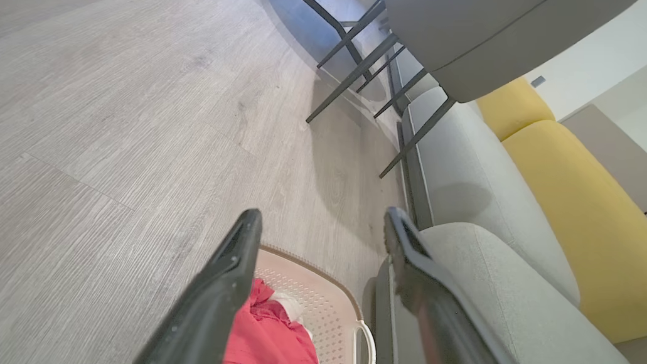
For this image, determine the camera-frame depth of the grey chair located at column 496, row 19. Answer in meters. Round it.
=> The camera is separated from the grey chair located at column 496, row 19 by 0.81 meters.
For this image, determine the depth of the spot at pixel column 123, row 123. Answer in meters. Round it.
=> The camera is separated from the spot at pixel column 123, row 123 by 0.62 meters.
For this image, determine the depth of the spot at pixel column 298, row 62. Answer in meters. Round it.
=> The camera is separated from the spot at pixel column 298, row 62 by 1.34 meters.
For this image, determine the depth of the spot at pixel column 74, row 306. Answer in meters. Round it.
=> The camera is separated from the spot at pixel column 74, row 306 by 0.42 meters.
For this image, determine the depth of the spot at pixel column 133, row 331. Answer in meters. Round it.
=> The camera is separated from the spot at pixel column 133, row 331 by 0.45 meters.
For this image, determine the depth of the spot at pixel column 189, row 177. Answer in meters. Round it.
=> The camera is separated from the spot at pixel column 189, row 177 by 0.66 meters.
